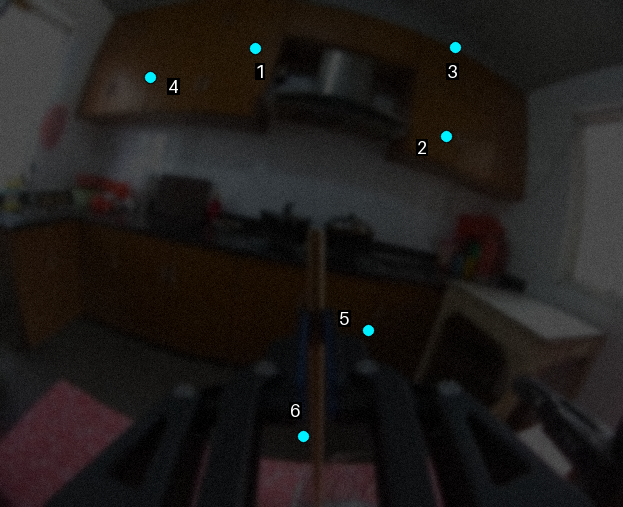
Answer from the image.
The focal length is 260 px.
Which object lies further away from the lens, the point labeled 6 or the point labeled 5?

point labeled 5

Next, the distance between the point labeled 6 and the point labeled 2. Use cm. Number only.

188

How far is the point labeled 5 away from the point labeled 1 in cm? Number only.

182

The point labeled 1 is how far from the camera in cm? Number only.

123

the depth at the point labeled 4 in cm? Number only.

120

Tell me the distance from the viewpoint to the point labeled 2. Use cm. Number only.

140

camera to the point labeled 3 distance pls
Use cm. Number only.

128

